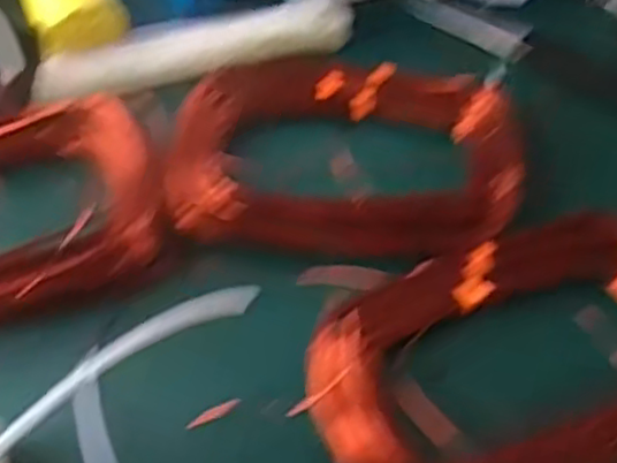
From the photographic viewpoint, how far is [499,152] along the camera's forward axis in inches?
15.32

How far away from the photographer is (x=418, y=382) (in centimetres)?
34.0

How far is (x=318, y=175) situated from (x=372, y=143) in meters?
0.037

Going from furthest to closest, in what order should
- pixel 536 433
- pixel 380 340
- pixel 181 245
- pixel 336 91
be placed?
pixel 336 91
pixel 181 245
pixel 380 340
pixel 536 433

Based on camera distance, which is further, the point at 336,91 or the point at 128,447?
the point at 336,91

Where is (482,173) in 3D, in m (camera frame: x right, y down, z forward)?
(0.087, -0.029, 0.388)

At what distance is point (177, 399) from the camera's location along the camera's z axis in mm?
349

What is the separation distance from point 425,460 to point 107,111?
9.25 inches

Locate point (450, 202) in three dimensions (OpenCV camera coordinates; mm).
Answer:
(71, -15, 390)

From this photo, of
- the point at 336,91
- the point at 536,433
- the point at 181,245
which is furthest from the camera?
the point at 336,91

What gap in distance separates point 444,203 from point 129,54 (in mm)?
197

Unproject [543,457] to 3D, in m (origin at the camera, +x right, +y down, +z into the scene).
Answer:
(0.094, 0.090, 0.312)

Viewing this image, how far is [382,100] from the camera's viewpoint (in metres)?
0.429

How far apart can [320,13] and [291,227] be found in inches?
5.70

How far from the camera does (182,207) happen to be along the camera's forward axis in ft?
1.277

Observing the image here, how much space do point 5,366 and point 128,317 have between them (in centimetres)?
5.8

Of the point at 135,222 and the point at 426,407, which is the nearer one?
the point at 426,407

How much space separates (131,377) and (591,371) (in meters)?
0.199

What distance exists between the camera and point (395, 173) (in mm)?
414

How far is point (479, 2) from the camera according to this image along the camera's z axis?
49.4cm

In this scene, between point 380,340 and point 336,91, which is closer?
point 380,340

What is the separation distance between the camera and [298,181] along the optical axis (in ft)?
1.343

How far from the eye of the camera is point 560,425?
0.318 m
